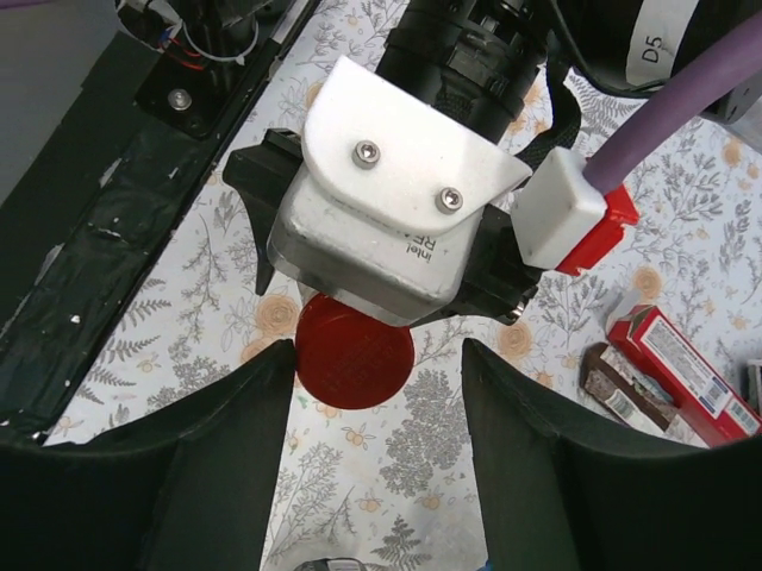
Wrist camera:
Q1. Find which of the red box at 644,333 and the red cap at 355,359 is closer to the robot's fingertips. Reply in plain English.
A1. Of the two candidates, the red box and the red cap at 355,359, the one nearest the TCP is the red cap.

